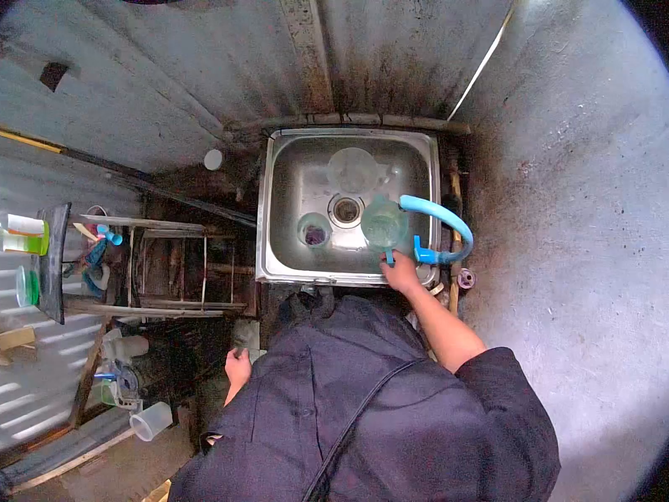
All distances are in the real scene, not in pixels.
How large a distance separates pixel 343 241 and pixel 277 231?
0.21m

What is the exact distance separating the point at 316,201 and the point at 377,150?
24.2 cm

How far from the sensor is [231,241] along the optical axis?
4.046ft

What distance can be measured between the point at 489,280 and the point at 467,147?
35.9cm

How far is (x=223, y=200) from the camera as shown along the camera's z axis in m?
1.17

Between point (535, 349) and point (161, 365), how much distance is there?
1.13 metres

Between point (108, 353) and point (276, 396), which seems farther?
point (108, 353)

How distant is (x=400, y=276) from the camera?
0.56m

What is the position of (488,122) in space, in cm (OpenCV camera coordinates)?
(37.9, -30.9, 48.6)

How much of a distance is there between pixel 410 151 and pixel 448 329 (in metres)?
0.51

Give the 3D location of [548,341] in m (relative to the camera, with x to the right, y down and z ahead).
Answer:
(0.338, 0.136, 0.278)

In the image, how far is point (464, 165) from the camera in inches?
24.69

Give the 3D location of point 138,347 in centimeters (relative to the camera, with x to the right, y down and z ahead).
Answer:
(-78.0, 38.8, 76.0)

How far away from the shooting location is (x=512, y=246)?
42.8 cm

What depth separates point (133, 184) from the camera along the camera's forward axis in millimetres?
1029

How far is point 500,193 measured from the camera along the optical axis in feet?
1.55

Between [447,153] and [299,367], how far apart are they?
653mm

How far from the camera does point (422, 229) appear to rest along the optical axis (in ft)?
2.15

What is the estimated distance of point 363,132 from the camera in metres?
0.67
